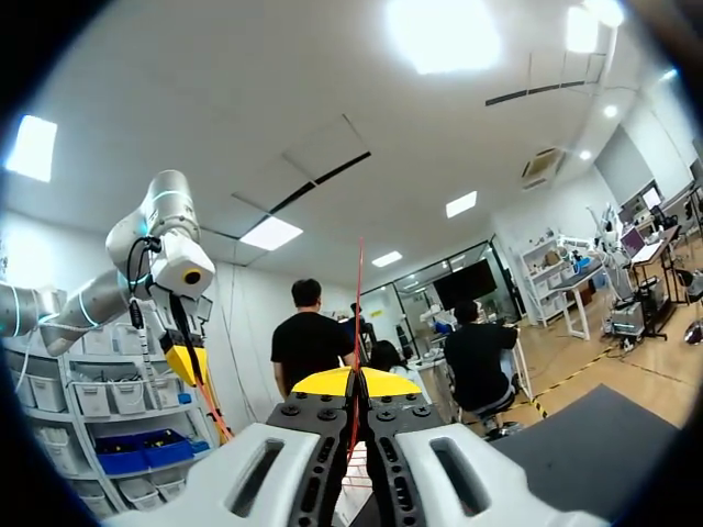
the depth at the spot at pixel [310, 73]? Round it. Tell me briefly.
About 1.0m.
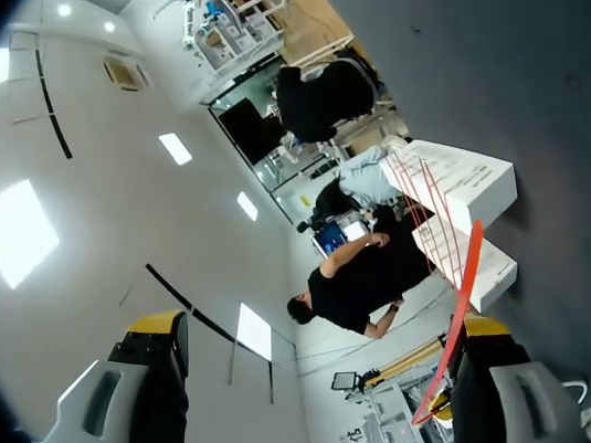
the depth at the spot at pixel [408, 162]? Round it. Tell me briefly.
About 0.4m.
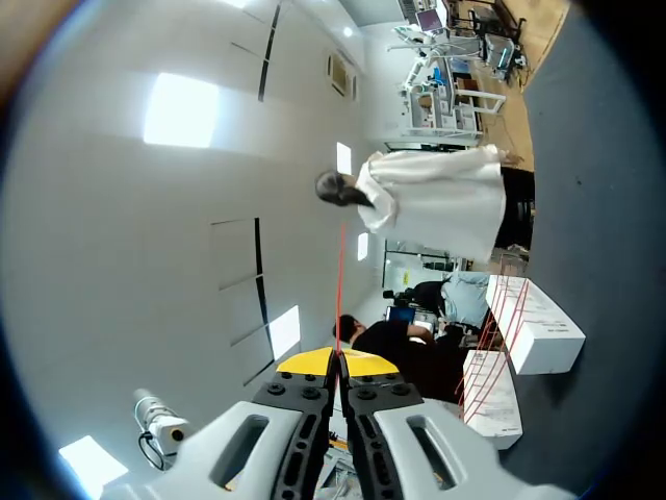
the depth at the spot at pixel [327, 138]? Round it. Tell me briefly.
About 3.0m.
